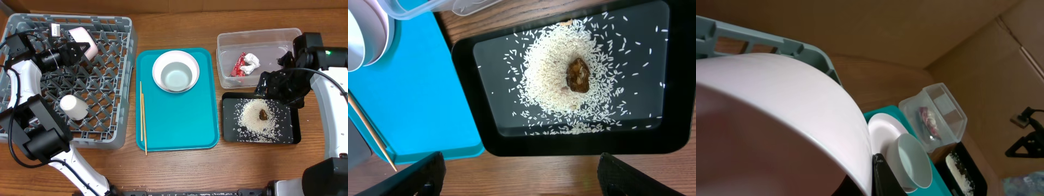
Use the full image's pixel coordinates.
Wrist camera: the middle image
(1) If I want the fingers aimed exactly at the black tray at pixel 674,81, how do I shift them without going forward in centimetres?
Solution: 18.4 cm to the right, 0.1 cm up.
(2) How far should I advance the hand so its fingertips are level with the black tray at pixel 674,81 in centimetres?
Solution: 12.8 cm.
